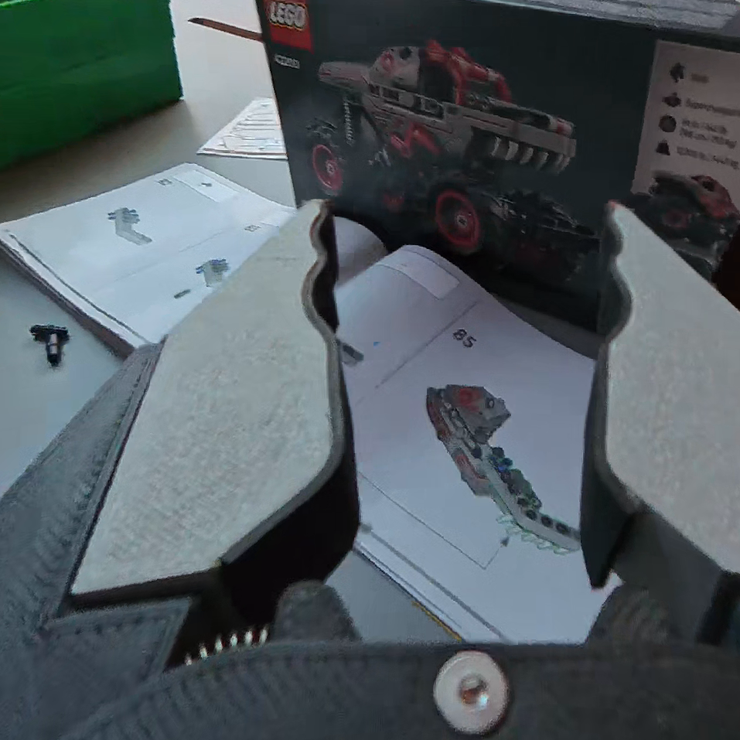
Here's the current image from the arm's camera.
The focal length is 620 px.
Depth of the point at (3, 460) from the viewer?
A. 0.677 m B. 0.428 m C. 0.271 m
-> C
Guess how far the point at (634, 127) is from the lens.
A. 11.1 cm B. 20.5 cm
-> B
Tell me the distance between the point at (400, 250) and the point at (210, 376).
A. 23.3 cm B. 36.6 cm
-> A
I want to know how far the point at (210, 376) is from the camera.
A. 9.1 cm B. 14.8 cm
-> A
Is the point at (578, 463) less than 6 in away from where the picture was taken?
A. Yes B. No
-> B
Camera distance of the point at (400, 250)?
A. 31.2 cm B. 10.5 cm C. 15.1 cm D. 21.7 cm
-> A
